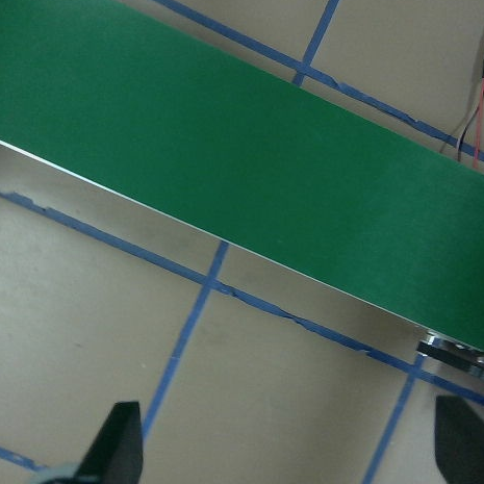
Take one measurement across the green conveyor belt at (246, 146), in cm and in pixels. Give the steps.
True span ≈ 14.4 cm
Endpoints: (210, 231), (276, 79)
Apparent span = √((276 - 210)² + (231 - 79)²) = 166 px
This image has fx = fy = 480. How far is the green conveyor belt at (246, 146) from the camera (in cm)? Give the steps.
Distance from the camera = focal length · true span / apparent span = 480 · 14.4 / 166 = 41.6 cm
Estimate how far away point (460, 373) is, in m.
0.513
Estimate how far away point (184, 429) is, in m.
0.491
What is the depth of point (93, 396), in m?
0.483
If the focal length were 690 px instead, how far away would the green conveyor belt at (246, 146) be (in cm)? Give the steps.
Distance from the camera = focal length · true span / apparent span = 690 · 14.4 / 166 = 59.9 cm
